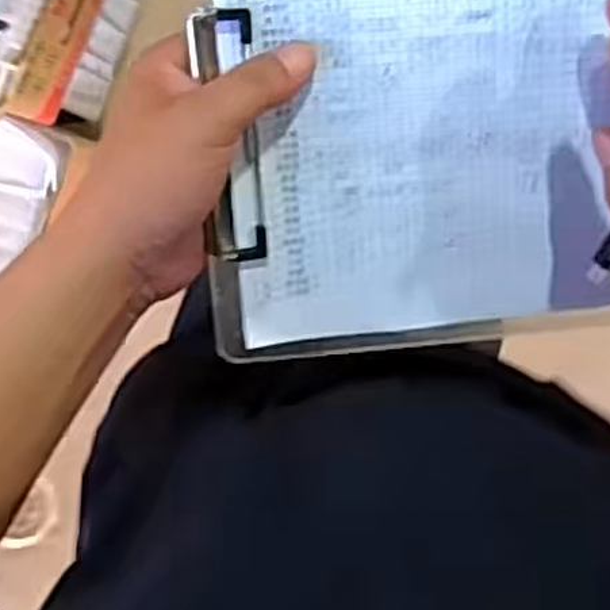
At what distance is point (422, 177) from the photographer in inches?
16.64

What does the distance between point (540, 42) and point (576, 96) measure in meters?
0.031

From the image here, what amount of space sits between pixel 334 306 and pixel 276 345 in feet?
0.110

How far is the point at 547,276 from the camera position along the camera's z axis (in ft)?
1.463

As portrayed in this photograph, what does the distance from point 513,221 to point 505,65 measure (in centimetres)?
7.5

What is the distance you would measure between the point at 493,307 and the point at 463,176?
7.0cm

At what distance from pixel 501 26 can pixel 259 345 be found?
185mm

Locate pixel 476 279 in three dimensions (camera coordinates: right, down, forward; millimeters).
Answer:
(83, -13, 447)

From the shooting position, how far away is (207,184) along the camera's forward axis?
0.380 metres

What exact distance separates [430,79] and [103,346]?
0.186 m

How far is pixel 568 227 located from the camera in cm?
43.6

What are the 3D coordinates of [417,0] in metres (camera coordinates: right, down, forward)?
(0.049, -0.133, 0.389)

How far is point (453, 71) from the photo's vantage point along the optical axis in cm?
40.4

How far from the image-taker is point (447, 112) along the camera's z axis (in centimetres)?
41.1

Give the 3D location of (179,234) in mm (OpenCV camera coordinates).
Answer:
(-52, -30, 389)

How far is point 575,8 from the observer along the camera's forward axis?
0.395m

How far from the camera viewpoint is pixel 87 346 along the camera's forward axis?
0.395 metres

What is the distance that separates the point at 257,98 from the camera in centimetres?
37.7
